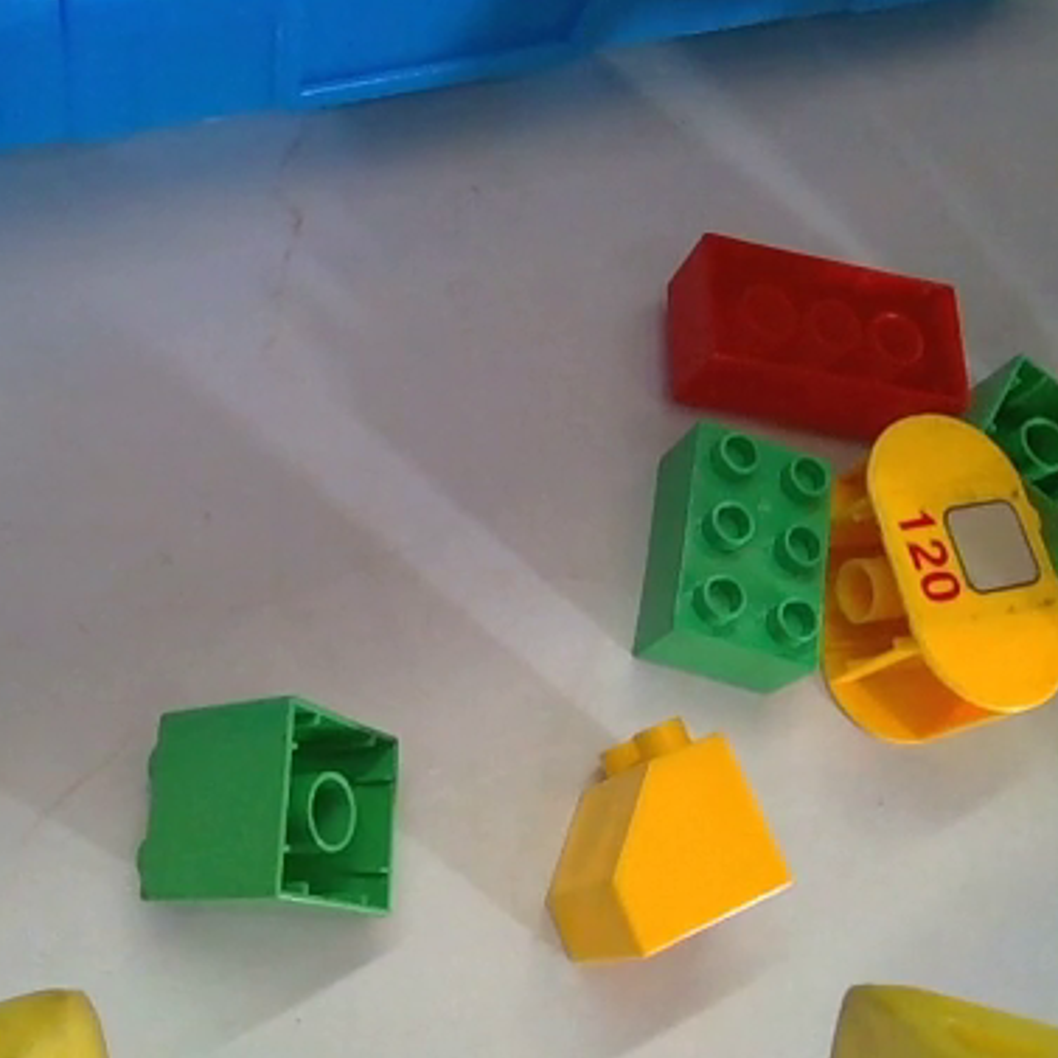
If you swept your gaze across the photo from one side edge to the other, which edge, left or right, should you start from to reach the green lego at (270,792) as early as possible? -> left
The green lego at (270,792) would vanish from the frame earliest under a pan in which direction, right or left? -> right
